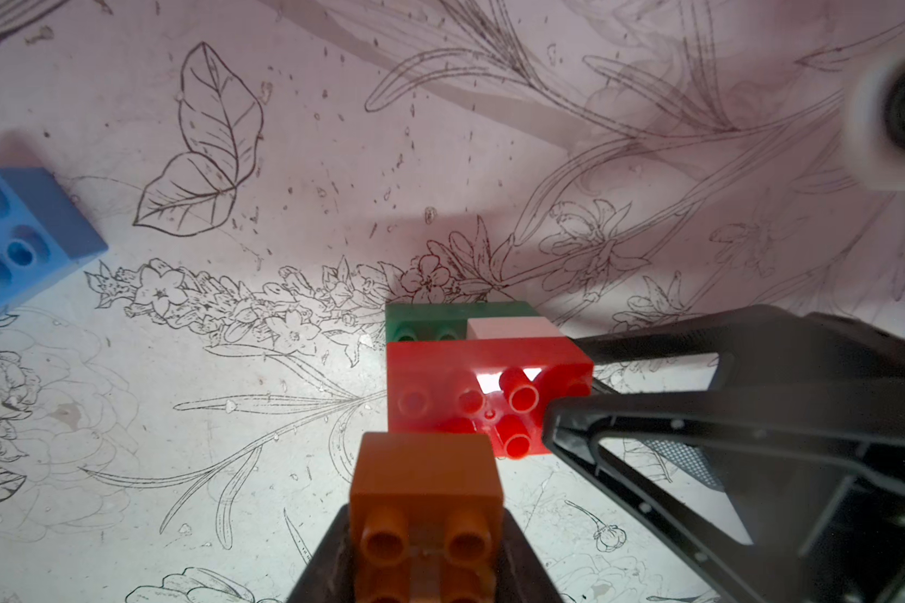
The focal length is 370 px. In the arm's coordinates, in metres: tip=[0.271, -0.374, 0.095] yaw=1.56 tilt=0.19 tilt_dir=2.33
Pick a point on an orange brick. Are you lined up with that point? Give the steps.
Orange brick: pixel (425, 479)
Spot straight below the gripper: (428, 528)
Gap right in the image ≈ -0.001 m
Gap up in the image ≈ 0.024 m
Image right, in the arm's axes = (cos(yaw), sin(yaw)) = (cos(1.56), sin(1.56)) = (0.011, 1.000)
Image up, in the arm's axes = (-sin(yaw), cos(yaw)) = (-1.000, 0.011)
Move = gap right * image right + gap up * image up = -0.001 * (0.011, 1.000) + 0.024 * (-1.000, 0.011) = (-0.024, -0.001) m
New position = tip + move = (0.271, -0.374) + (-0.024, -0.001) = (0.247, -0.375) m
Distance to move = sqrt((-0.024)^2 + (-0.001)^2) = 0.024 m
Lined up (within 0.02 m)? 0.024 >= 0.02, so no
